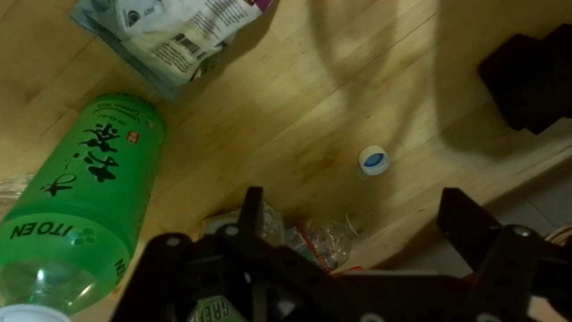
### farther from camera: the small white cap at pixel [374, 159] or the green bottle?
The small white cap.

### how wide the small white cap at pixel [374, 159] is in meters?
About 0.03 m.

